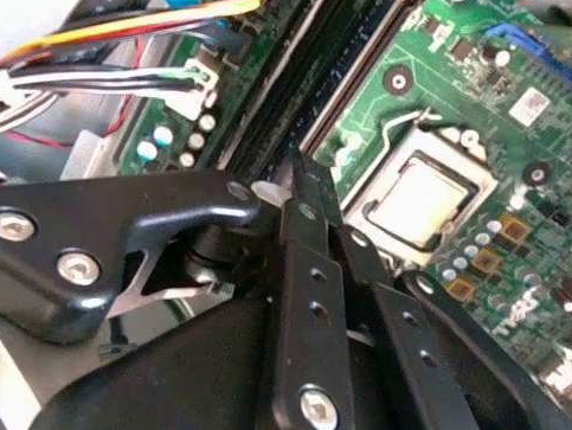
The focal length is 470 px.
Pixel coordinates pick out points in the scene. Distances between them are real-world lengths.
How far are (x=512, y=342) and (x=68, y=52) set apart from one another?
0.242 metres

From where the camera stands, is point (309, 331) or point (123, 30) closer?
point (309, 331)

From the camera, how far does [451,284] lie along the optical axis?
0.733ft

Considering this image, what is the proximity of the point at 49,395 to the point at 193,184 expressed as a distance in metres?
0.058

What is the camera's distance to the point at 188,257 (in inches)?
4.47

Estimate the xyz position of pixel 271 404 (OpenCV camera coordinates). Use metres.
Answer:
(-0.002, 0.026, 0.064)

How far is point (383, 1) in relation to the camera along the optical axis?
0.162 metres

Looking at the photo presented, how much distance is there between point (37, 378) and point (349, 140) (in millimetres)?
155

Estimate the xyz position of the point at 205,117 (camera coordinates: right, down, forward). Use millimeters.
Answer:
(-31, -38, 181)

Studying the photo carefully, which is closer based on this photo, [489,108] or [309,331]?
[309,331]

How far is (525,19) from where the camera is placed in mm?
177

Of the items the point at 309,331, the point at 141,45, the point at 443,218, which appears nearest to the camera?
the point at 309,331

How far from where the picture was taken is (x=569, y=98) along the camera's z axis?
0.628 feet

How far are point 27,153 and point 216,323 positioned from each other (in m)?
0.175

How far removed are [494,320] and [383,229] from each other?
0.083 meters

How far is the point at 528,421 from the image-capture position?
92 millimetres

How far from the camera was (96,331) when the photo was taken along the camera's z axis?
75mm

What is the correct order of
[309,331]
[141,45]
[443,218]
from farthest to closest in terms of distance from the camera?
[443,218], [141,45], [309,331]

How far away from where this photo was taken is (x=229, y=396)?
6.9 cm

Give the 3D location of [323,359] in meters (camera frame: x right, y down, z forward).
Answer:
(0.006, 0.023, 0.074)

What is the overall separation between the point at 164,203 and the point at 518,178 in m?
0.167

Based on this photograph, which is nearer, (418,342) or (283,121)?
(418,342)

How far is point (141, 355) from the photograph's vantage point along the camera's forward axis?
68mm
